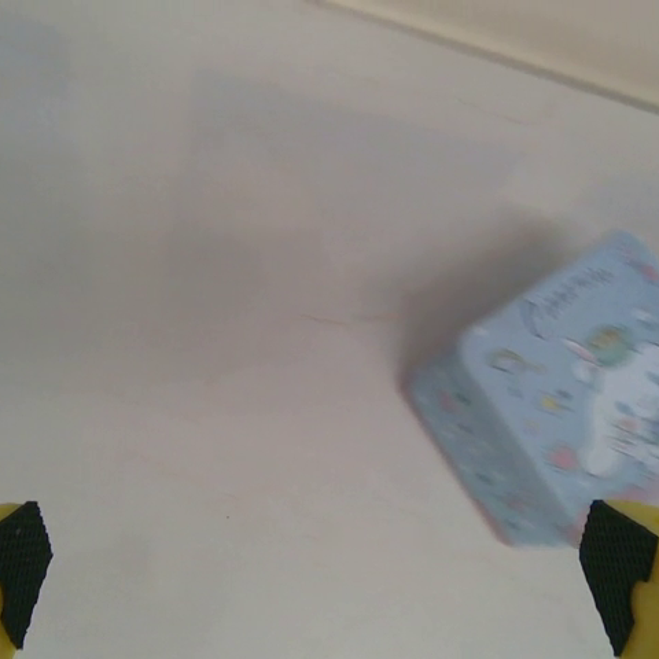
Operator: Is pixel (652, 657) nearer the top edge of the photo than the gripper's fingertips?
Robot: no
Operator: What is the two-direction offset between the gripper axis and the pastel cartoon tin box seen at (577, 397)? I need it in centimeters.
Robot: right: 14.5 centimeters, down: 9.1 centimeters
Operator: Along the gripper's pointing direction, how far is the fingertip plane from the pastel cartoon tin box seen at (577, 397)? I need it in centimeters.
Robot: 17.6 centimeters
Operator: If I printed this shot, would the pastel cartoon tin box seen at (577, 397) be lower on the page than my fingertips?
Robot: no
